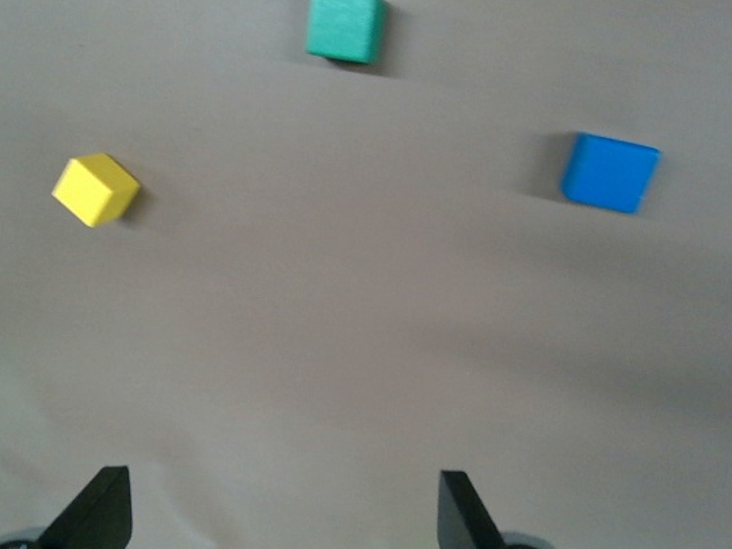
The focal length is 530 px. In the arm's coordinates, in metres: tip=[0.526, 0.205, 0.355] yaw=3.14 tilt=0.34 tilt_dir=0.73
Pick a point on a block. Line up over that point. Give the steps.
Block: at (609, 172)
Where the gripper would land: (407, 227)
Gap right in the image ≈ 0.155 m
Gap up in the image ≈ 0.060 m
Image right, in the arm's axes = (cos(yaw), sin(yaw)) = (cos(3.14), sin(3.14)) = (-1.000, 0.002)
Image up, in the arm's axes = (-sin(yaw), cos(yaw)) = (-0.002, -1.000)
Move = gap right × image right + gap up × image up = 0.155 × (-1.000, 0.002) + 0.060 × (-0.002, -1.000) = (-0.155, -0.060) m
Goal = tip + move = (0.526, 0.205) + (-0.155, -0.060) = (0.371, 0.145) m
Distance to move = √((-0.155)² + (-0.060)²) = 0.166 m
Already lined up (within 0.02 m)? 0.166 ≥ 0.02, so no
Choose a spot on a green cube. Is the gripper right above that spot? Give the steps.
Green cube: at (346, 16)
Where the gripper would land: (407, 227)
Gap right in the image ≈ -0.047 m
Gap up in the image ≈ 0.174 m
Image right, in the arm's axes = (cos(yaw), sin(yaw)) = (cos(3.14), sin(3.14)) = (-1.000, 0.002)
Image up, in the arm's axes = (-sin(yaw), cos(yaw)) = (-0.002, -1.000)
Move = gap right × image right + gap up × image up = -0.047 × (-1.000, 0.002) + 0.174 × (-0.002, -1.000) = (0.047, -0.174) m
Goal = tip + move = (0.526, 0.205) + (0.047, -0.174) = (0.573, 0.031) m
Distance to move = √(0.047² + (-0.174)²) = 0.180 m
Lined up (within 0.02 m)? 0.180 ≥ 0.02, so no
